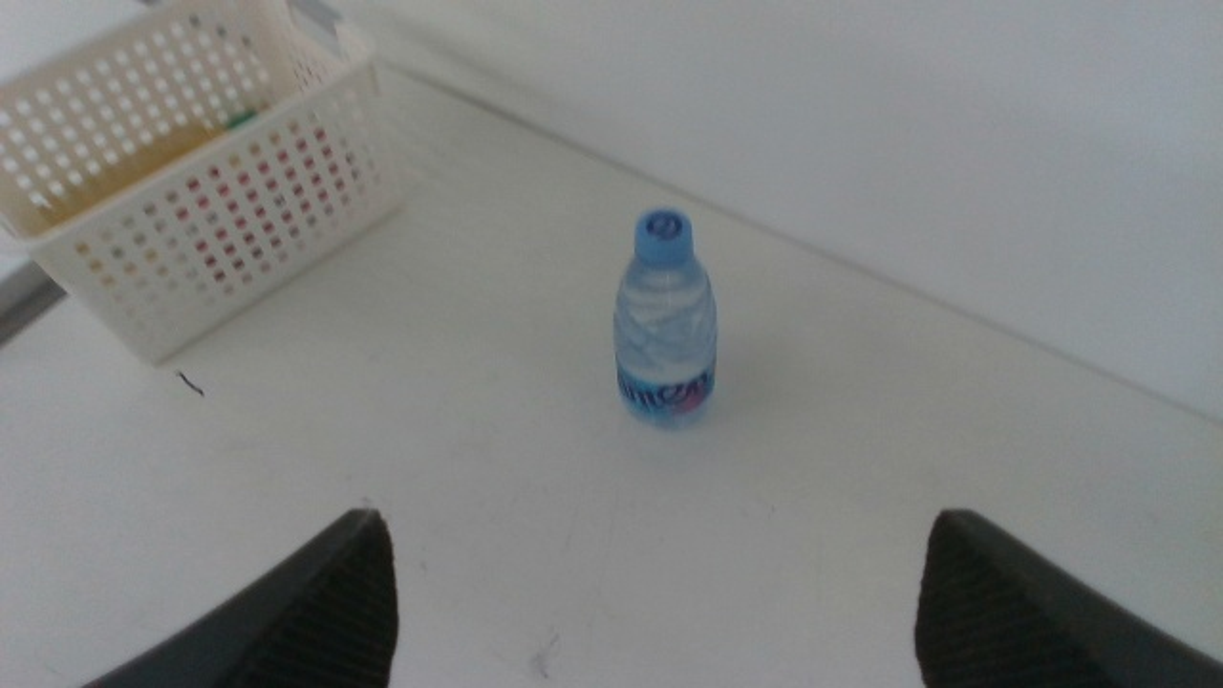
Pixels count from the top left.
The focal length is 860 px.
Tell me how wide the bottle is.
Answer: 0.060m
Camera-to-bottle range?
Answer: 0.496m
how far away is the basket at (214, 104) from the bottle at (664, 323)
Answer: 0.469m
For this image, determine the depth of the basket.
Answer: 0.728m
